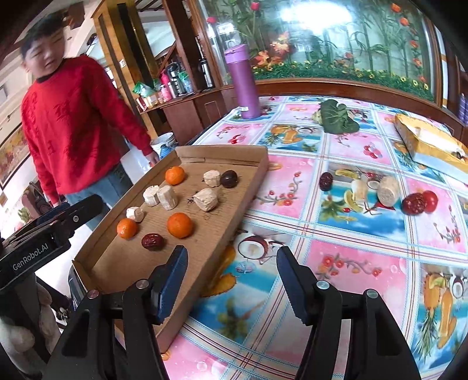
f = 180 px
Since the cardboard tray @ (x=108, y=263) won't move, the purple flask must go to the left in the image to meet it.
To get the mandarin @ (x=179, y=223) to the position of the cardboard tray @ (x=108, y=263), move it in camera terms 5 inches to the left, 3 inches down and 1 inch forward.
The way the purple flask must go, vertically in the frame, to land at the cardboard tray @ (x=108, y=263) is down.
Compared with the purple flask, the cardboard tray @ (x=108, y=263) is, in distance from the camera, closer.
